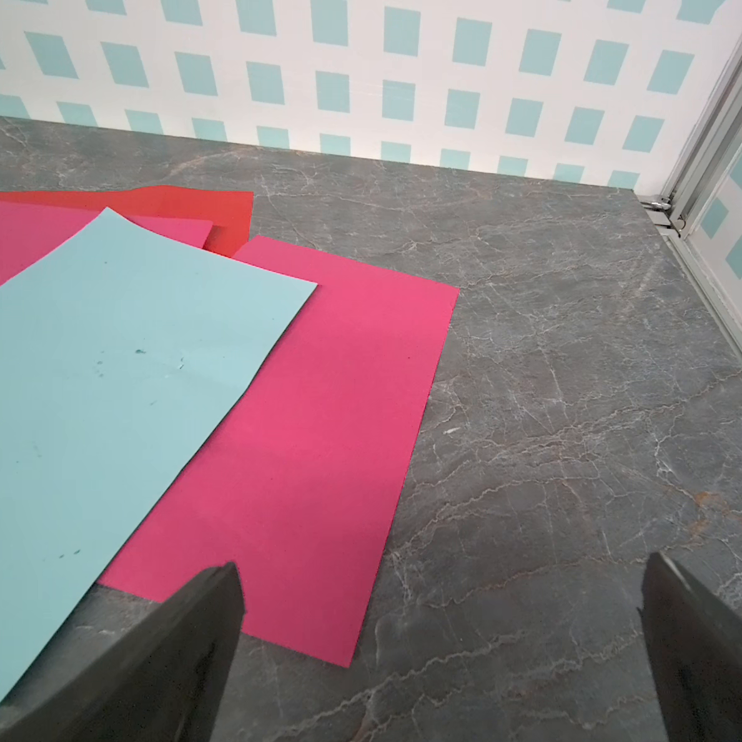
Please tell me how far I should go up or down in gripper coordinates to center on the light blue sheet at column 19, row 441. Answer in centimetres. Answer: 2.4 down
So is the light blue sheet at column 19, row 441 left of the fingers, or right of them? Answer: left
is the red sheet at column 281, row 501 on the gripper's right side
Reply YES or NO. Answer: NO
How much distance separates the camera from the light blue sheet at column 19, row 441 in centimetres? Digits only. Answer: 18.5
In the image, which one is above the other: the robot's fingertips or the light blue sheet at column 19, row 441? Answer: the light blue sheet at column 19, row 441
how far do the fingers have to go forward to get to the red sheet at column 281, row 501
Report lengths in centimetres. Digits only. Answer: 7.5
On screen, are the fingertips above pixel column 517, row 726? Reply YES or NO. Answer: YES
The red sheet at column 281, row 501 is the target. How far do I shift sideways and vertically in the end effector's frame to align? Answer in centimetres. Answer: 6.7 left / 4.4 down
